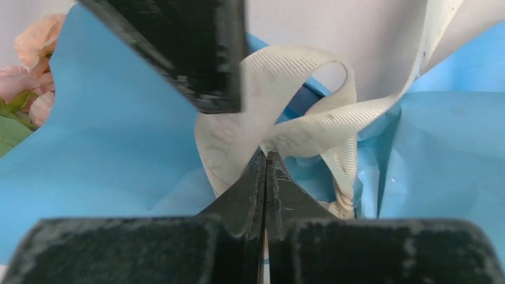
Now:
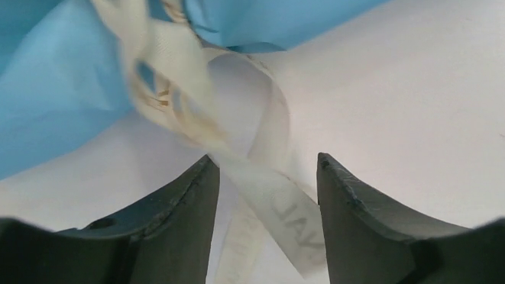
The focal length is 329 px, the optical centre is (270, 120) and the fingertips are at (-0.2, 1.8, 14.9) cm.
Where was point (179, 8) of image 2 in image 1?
[350, 197]
